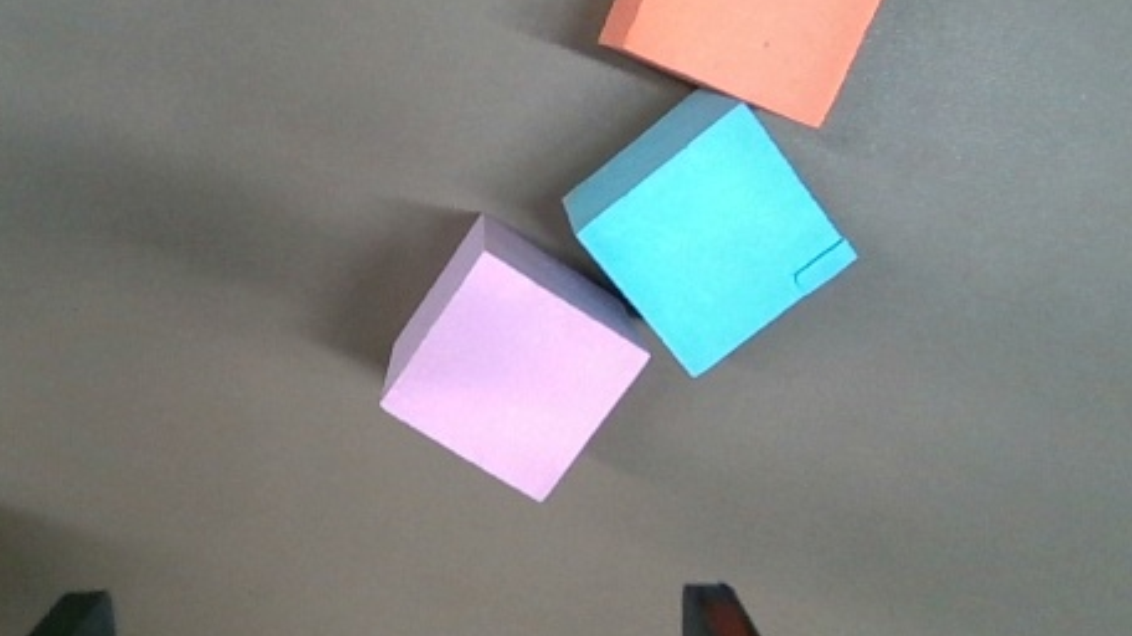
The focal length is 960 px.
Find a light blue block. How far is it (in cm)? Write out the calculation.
Pixel: (698, 222)
Edges: (626, 295), (789, 164)
Span in pixels = √((789 − 626)² + (295 − 164)²) = 209 px
Physical span ≈ 6.0 cm
Distance = focal length × physical span / span in pixels = 960 × 6.0 / 209 = 27.6 cm
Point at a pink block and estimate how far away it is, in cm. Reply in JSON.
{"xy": [517, 354], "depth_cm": 28.9}
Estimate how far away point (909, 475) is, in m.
0.363
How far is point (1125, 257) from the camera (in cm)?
34.3
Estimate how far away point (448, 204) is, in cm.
34.1
